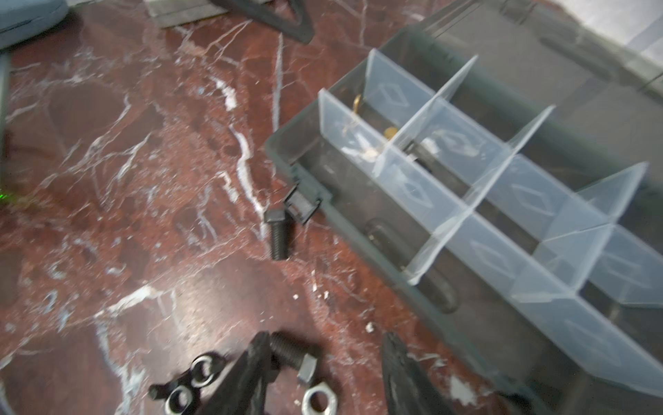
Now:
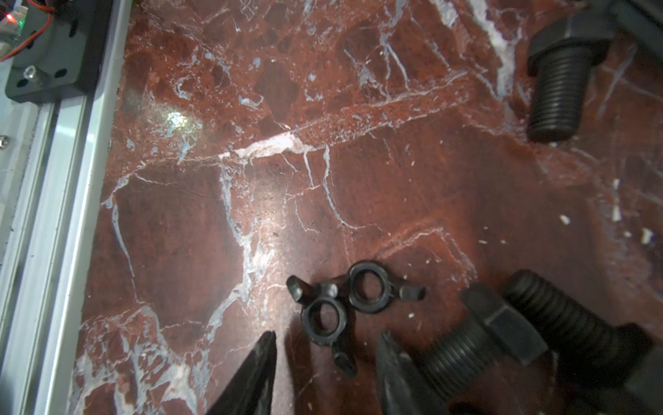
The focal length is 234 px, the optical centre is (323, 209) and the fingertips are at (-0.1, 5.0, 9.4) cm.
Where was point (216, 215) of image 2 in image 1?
[97, 360]
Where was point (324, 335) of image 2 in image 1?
[179, 411]
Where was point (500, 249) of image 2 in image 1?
[270, 321]
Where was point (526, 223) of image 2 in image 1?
[279, 303]
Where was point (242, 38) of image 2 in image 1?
[104, 224]
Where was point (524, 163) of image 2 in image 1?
[276, 272]
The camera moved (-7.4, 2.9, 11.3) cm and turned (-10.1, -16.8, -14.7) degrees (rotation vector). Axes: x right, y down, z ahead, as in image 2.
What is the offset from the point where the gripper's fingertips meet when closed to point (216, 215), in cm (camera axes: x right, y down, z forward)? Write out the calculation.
Match in image 1: (97, 360)
Lens distortion: small, but non-square pixels can throw off triangulation
Depth by eye ~ 12.6 cm
Right of the camera = (x - centre x) * depth / focal length = (216 - 323) * 12.6 / 234 = -5.8 cm
Down from the camera = (y - centre y) * depth / focal length = (215 - 209) * 12.6 / 234 = 0.3 cm
Offset = (right, down, depth) - fingertips = (-5.8, 0.3, 12.6) - (-0.1, 5.0, 9.4) = (-5.7, -4.7, 3.2) cm
Is that point where the fingertips would close? no
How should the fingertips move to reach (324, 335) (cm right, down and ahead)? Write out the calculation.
Match in image 1: (179, 411)
Lens distortion: small
With the camera's turn undone = (179, 411) rotated by (10.1, 16.8, 14.7) degrees = (240, 304)
Disparity in x = 240 - 324 = -84 px
Pixels from centre = 240 - 323 = -83 px
Depth = (focal length * move right - pixels from centre * move ahead) / disparity = (234 * (-7.4) - (-83) * 11.3) / (-84) = (-1731.6 - (-937.9)) / (-84) = -793.7 / (-84) = 9.4 cm
Right of the camera ~ 0.1 cm
Down from the camera ~ 4.8 cm
Offset = (right, down, depth) - fingertips = (0.1, 4.8, 9.4) - (-0.1, 5.0, 9.4) = (0.2, -0.2, 0.0) cm
Is that point where the fingertips would close? yes
